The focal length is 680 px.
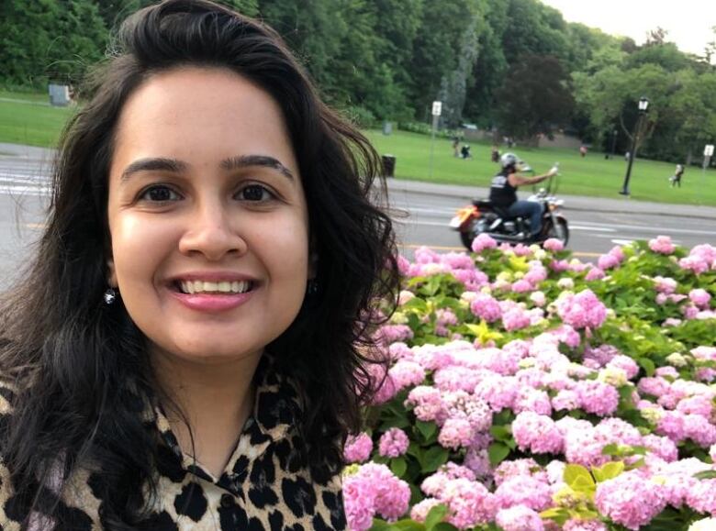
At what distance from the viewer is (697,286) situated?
3.84 metres

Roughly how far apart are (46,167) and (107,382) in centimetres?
51

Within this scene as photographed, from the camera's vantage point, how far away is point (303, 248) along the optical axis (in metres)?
1.11

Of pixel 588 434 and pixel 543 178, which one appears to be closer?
pixel 588 434

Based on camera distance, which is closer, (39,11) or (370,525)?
(370,525)

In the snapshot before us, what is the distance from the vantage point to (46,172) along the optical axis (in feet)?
4.35

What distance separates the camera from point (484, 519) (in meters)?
1.61

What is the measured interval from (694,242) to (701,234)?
1.86 metres

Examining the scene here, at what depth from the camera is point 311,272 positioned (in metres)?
1.35

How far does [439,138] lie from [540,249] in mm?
48528

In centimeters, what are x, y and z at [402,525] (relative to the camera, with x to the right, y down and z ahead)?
(10, 59, 153)

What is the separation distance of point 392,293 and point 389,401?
473mm

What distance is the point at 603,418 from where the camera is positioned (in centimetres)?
214

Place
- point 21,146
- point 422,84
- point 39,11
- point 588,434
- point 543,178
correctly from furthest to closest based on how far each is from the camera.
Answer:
point 422,84, point 39,11, point 21,146, point 543,178, point 588,434

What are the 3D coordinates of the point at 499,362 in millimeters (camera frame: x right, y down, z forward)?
(484, 332, 2322)

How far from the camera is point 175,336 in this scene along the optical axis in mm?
1013

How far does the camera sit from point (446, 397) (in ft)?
6.69

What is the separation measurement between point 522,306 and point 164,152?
7.94 ft

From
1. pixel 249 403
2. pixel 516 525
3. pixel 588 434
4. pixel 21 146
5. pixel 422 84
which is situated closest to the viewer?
pixel 249 403

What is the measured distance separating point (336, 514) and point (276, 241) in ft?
1.85

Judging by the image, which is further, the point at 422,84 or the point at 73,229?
the point at 422,84

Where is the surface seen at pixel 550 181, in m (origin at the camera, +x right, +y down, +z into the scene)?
(2.85, -1.25, 10.08)

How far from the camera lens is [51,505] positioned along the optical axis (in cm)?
96
